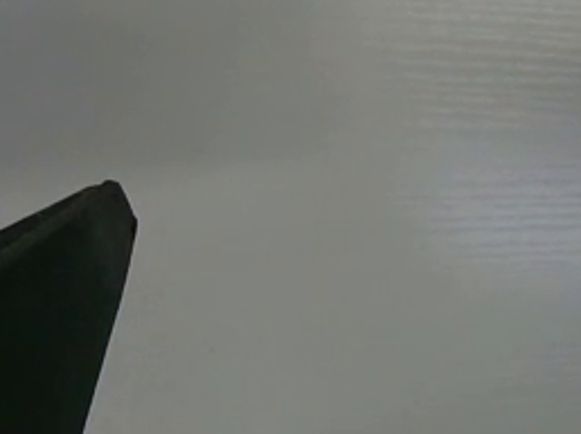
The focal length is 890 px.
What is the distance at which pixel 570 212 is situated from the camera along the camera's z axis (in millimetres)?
329

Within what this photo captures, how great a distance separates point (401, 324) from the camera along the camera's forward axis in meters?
0.34

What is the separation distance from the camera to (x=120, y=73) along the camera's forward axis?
296 mm

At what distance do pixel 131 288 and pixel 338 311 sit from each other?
7.5cm

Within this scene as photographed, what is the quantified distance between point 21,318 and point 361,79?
201 mm

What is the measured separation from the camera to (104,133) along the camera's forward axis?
0.30 meters

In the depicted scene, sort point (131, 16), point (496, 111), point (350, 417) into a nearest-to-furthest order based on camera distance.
point (131, 16) < point (496, 111) < point (350, 417)

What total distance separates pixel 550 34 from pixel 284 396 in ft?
0.56

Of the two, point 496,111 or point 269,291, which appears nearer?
point 496,111

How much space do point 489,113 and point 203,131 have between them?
100 millimetres

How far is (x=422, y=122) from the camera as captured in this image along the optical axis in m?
0.31

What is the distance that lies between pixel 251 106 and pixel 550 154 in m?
0.11

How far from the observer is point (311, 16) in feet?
0.96

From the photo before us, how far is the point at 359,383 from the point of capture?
35.3 cm

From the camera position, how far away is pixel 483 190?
32.2 cm

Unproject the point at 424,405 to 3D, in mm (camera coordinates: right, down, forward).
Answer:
(54, 74, 359)

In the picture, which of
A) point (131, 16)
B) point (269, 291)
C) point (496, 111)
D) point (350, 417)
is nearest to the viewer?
point (131, 16)

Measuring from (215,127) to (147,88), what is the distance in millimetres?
26

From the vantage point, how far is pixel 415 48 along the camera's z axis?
0.30 metres

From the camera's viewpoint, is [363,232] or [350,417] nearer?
[363,232]

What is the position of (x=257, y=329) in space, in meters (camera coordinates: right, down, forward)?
(-0.011, 0.040, 0.340)

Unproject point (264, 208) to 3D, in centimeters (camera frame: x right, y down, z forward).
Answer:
(-0.8, -0.4, 31.9)

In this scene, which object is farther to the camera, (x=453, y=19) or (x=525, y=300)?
(x=525, y=300)
